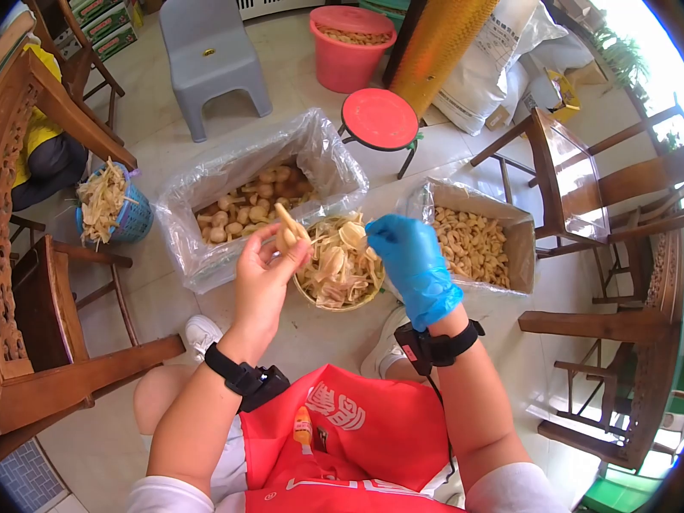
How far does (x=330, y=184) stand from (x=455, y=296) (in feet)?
1.392

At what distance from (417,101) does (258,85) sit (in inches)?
21.00

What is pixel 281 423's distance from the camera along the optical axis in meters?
0.377

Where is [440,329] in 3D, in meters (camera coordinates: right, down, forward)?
(0.104, 0.077, 0.255)

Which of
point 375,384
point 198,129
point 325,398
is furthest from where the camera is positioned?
point 198,129

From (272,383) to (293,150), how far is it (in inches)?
20.54

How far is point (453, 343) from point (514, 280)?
1.796 ft

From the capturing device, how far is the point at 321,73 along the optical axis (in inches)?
31.09

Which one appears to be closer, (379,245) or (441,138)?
(379,245)

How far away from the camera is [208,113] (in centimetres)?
82.1

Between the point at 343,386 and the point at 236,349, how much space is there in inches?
11.36

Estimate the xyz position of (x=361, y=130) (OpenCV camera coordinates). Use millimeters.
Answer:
(56, -339, 647)

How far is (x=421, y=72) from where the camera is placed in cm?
61.3

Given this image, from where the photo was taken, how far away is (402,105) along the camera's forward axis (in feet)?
2.186

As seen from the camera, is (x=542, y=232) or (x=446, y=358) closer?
(x=446, y=358)

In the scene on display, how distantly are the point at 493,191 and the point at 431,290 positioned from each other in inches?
34.01

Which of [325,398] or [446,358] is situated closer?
[446,358]

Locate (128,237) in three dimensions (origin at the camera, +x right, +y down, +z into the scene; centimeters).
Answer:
(-66.6, -5.9, 61.9)

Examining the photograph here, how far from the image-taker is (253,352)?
0.838 ft

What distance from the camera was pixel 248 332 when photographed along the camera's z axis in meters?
0.252

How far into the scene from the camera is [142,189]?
29.30 inches

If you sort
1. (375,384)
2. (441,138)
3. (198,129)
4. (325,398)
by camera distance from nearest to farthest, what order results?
1. (375,384)
2. (325,398)
3. (198,129)
4. (441,138)

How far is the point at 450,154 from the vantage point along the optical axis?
3.072 feet
